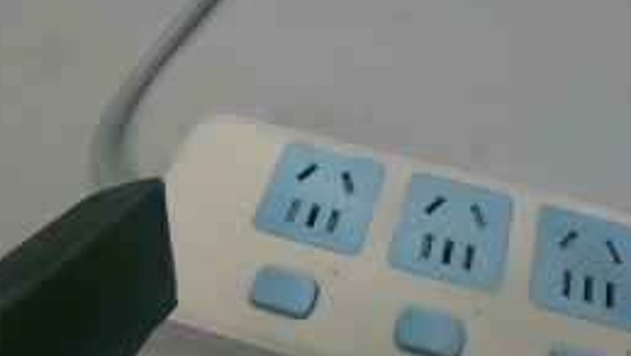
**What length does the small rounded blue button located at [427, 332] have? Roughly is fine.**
2 cm

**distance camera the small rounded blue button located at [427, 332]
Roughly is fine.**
15 cm

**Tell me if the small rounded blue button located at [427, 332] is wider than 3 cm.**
No

